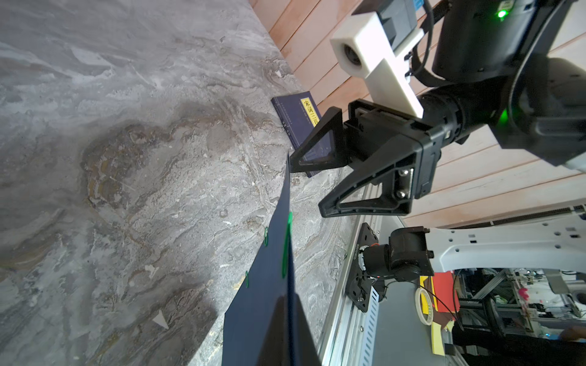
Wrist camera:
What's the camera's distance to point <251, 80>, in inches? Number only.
17
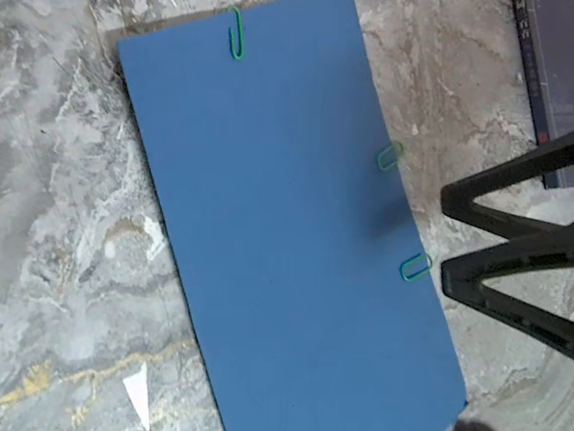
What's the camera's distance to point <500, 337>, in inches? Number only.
15
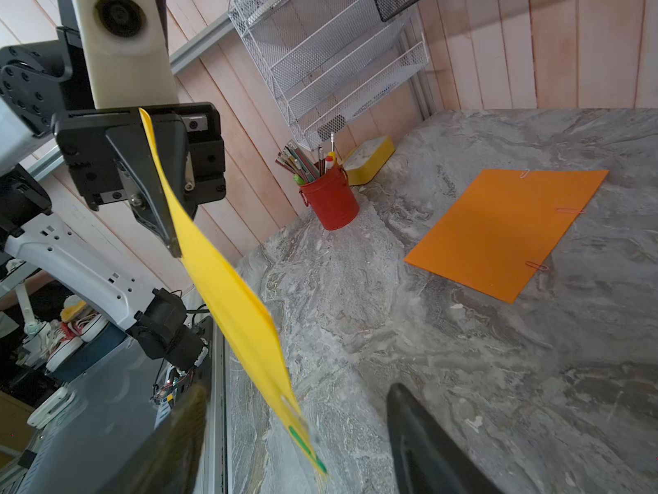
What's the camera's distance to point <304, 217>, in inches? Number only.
29
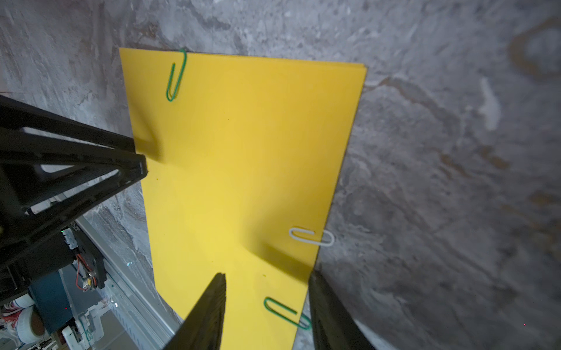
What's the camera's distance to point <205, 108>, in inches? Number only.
4
